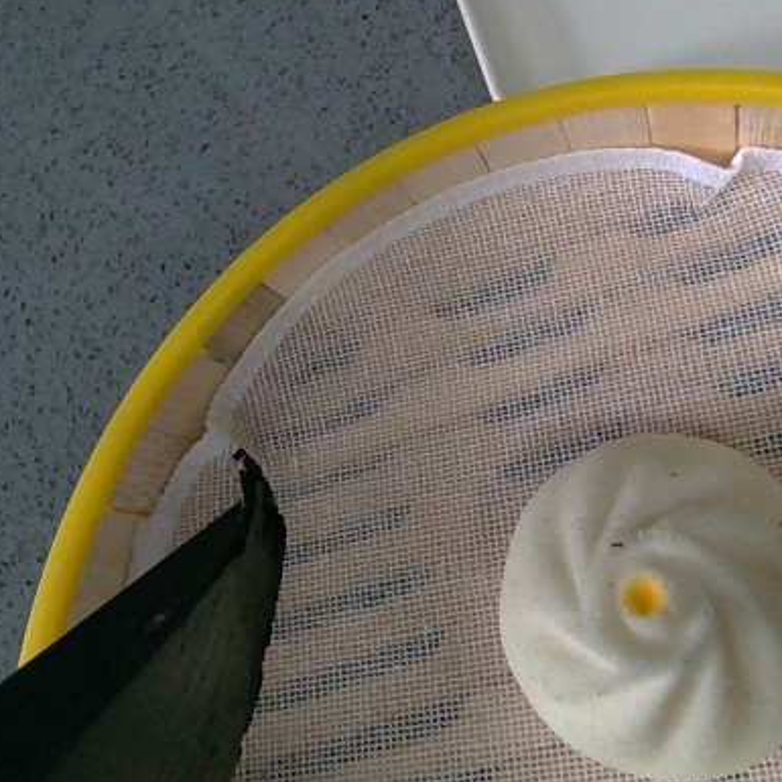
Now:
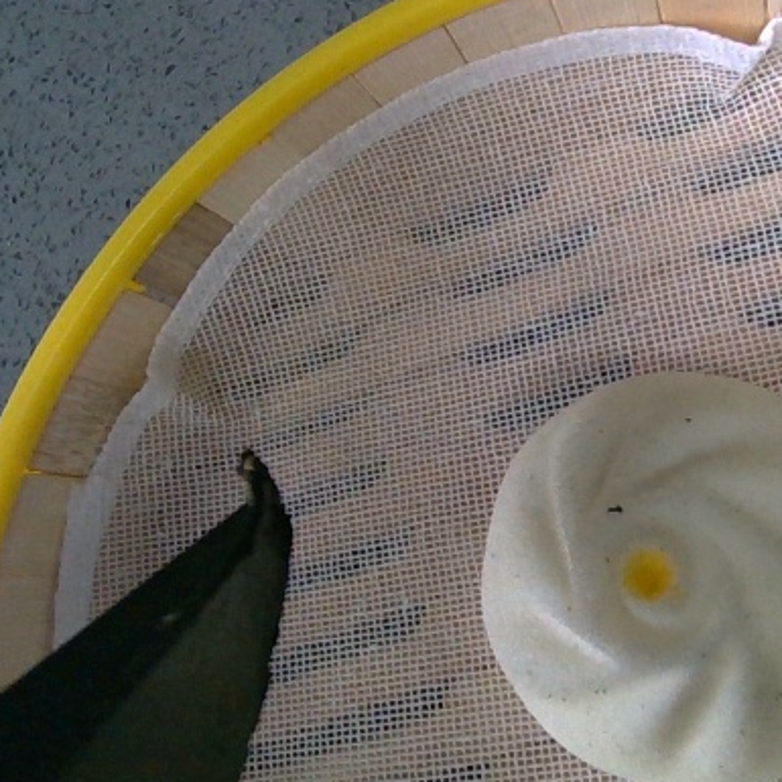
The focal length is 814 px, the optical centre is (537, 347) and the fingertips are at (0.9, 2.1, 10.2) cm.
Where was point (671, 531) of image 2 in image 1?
[661, 562]
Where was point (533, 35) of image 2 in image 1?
[546, 151]
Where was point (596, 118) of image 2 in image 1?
[595, 218]
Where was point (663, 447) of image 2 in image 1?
[654, 495]
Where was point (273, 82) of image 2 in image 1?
[332, 186]
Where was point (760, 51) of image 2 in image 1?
[732, 173]
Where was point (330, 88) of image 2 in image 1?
[378, 191]
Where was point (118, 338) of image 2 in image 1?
[186, 395]
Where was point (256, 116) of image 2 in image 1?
[317, 213]
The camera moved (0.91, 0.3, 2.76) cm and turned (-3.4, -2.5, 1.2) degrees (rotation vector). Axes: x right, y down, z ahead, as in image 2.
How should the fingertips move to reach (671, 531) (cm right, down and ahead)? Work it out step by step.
In image 1: (661, 562)
Lens distortion: small
Corrected for the turn = (661, 562) rotated by (3.4, 2.5, -1.2) degrees = (700, 510)
Parallax in x = 700 - 671 = 29 px
Pixels from centre = 700 - 537 = 163 px
Depth = (focal length · move right - pixels from centre · move ahead) / parallax = (814 · 0.91 - 163 · 2.76) / 29 = (740.74 - 449.88) / 29 = 290.86 / 29 = 10.0 cm
Right of the camera = (x - centre x) · depth / focal length = (671 - 537) · 10.0 / 814 = 1.6 cm
Down from the camera = (y - centre y) · depth / focal length = (531 - 347) · 10.0 / 814 = 2.3 cm
Offset = (right, down, depth) - fingertips = (1.6, 2.3, 10.0) - (0.9, 2.1, 10.2) = (0.7, 0.2, -0.2) cm
Is that point where the fingertips would close? yes
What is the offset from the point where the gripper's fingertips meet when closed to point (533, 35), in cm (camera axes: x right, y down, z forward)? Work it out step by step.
In image 1: (546, 151)
Lens distortion: small
Corrected for the turn = (546, 151) rotated by (3.4, 2.5, -1.2) degrees = (577, 98)
Parallax in y = 98 - 35 = 63 px
Pixels from centre = 98 - 347 = -249 px
Depth = (focal length · move down - pixels from centre · move ahead) / parallax = (814 · 0.3 - (-249) · 2.76) / 63 = (244.2 - (-687.24)) / 63 = 931.44 / 63 = 14.8 cm
Right of the camera = (x - centre x) · depth / focal length = (533 - 537) · 14.8 / 814 = -0.1 cm
Down from the camera = (y - centre y) · depth / focal length = (35 - 347) · 14.8 / 814 = -5.7 cm
Offset = (right, down, depth) - fingertips = (-0.1, -5.7, 14.8) - (0.9, 2.1, 10.2) = (-1.0, -7.8, 4.6) cm
Is that point where the fingertips would close? no
